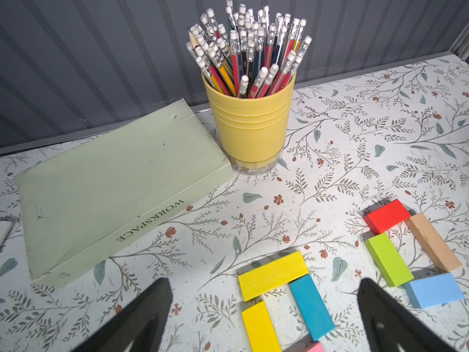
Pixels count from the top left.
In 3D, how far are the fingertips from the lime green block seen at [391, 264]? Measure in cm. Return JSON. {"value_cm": 24.7}
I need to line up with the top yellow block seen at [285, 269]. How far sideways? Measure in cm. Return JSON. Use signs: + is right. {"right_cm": 3.0}
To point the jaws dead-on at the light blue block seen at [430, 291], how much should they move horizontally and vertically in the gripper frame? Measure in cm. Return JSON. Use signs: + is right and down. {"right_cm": 21.0, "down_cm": 14.5}
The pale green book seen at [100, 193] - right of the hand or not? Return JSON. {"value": false}
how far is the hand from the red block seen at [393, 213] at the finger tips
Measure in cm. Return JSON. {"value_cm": 28.2}
